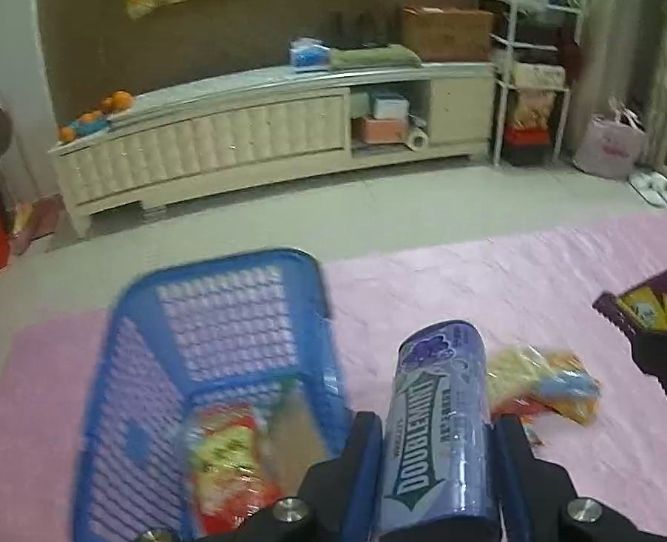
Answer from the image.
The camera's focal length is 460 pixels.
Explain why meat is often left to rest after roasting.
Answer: Resting lets the juices settle back through the meat, so less is lost when it is cut.
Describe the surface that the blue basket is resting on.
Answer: The basket is resting on a pink quilted cloth.
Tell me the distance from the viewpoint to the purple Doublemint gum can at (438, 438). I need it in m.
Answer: 0.09
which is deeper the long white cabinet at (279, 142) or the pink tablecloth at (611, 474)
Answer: long white cabinet
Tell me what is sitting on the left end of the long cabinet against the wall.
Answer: Some round orange fruits are on the left end of the cabinet.
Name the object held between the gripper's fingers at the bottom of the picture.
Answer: It is a purple Doublemint container.
